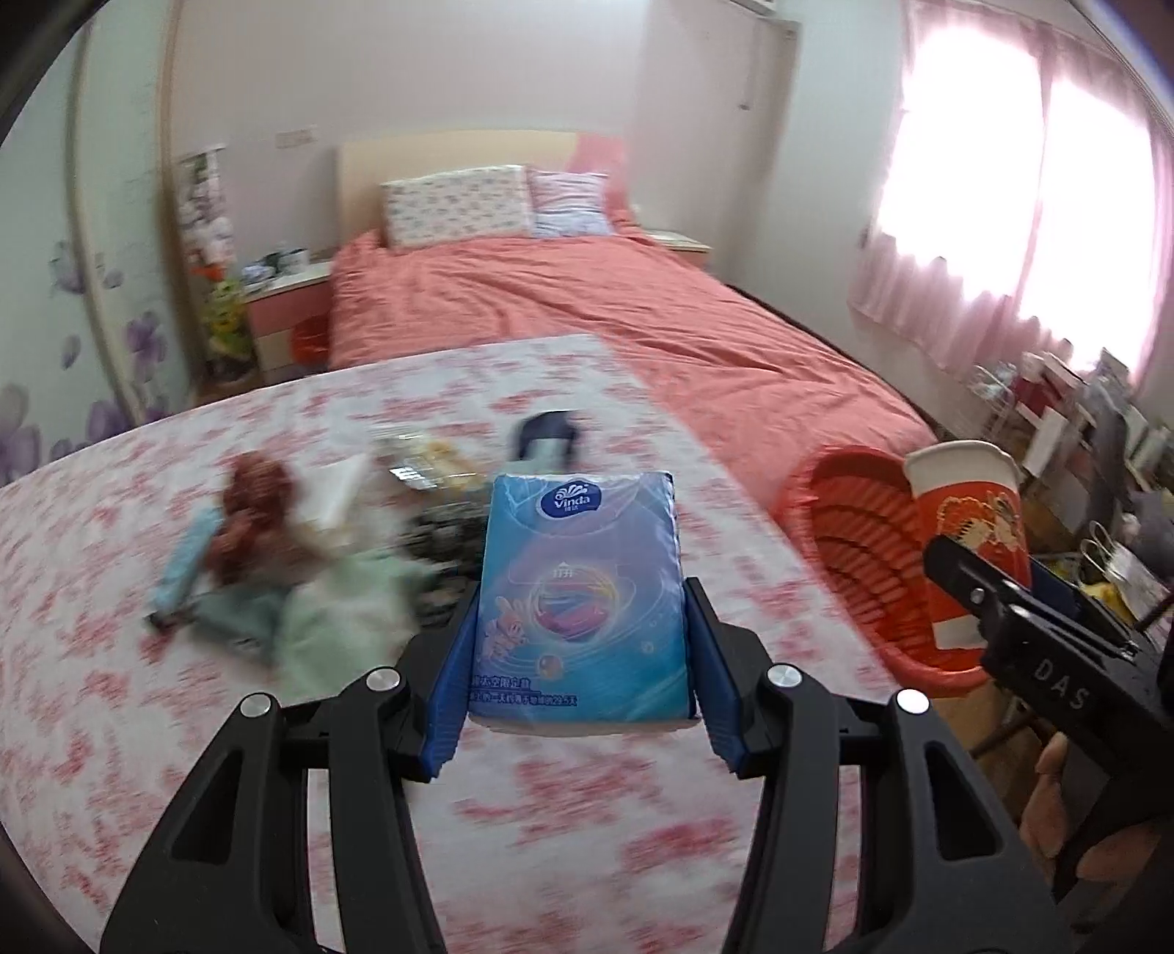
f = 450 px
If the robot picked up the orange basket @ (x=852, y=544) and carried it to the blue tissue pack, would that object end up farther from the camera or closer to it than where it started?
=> closer
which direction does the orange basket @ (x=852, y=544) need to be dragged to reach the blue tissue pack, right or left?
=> left
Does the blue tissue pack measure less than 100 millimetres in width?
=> yes
